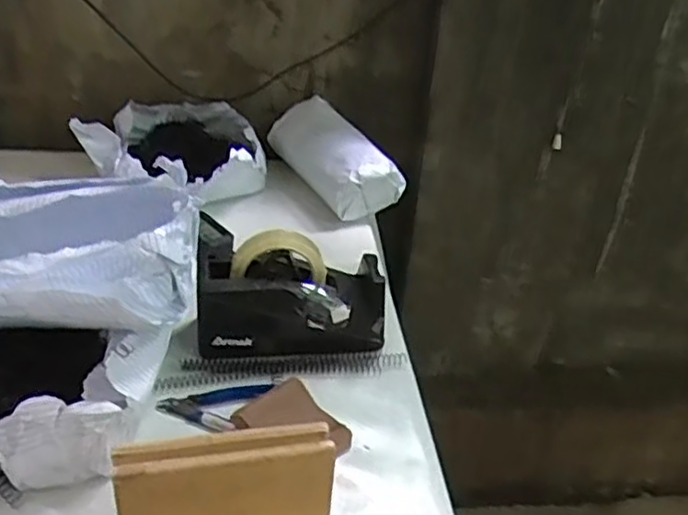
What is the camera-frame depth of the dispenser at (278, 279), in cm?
74.3
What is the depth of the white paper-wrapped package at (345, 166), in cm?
106.6
